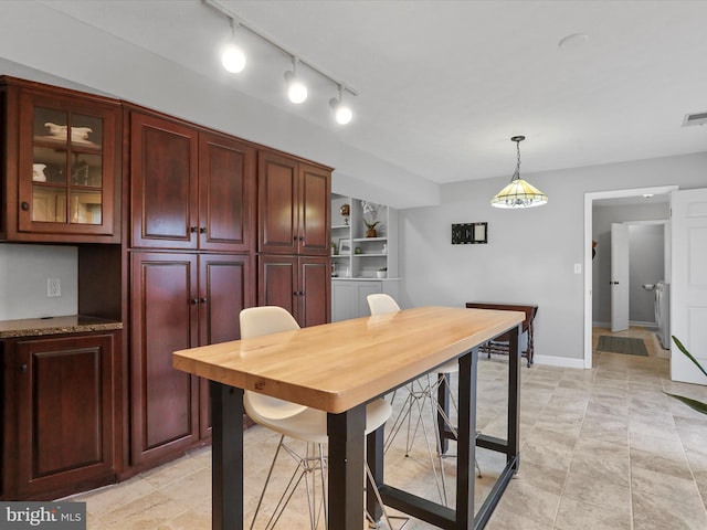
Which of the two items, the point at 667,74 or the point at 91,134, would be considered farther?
the point at 667,74

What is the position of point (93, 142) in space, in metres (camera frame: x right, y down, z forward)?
(-1.39, -0.65, 2.08)

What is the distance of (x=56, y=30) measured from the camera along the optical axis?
1907 millimetres

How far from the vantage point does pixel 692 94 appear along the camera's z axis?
276 centimetres

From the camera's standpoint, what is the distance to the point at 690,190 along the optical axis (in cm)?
401

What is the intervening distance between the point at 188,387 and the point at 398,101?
246 centimetres

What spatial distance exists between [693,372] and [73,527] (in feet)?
17.2

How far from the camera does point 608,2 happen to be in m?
1.80

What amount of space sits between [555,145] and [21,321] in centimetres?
449

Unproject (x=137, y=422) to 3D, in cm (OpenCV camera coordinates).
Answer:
(-122, 89, 219)

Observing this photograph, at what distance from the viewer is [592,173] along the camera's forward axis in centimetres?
466

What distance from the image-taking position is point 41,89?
191cm

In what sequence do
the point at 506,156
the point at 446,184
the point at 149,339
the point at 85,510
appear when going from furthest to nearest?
1. the point at 446,184
2. the point at 506,156
3. the point at 149,339
4. the point at 85,510

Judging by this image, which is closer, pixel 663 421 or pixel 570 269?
pixel 663 421

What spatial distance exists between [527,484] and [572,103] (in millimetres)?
2638

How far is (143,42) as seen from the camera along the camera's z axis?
2.14 meters

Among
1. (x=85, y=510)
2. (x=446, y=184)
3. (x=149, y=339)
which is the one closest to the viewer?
(x=85, y=510)

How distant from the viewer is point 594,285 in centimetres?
774

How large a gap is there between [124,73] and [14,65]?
47cm

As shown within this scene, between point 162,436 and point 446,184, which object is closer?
point 162,436

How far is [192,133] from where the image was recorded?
2.47 m

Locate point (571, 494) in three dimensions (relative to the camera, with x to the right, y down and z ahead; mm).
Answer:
(1164, 1223, 2074)

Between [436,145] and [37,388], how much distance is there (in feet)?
11.9
